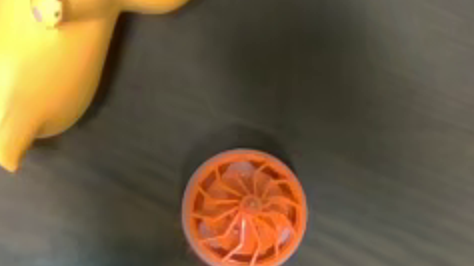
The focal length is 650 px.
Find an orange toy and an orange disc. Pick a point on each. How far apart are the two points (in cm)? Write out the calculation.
Orange toy: at (1, 69), depth ≈ 22.4 cm
Orange disc: at (245, 209), depth ≈ 25.9 cm
Offset in the image plane ≈ 9.8 cm
Depth offset = 25.9 - 22.4 = 3.5 cm
Total distance = √(offset in the image plane² + depth offset²) = √(9.8² + 3.5²) = 10.4 cm
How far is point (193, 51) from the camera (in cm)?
29.8
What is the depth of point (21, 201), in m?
0.28
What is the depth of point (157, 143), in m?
0.29
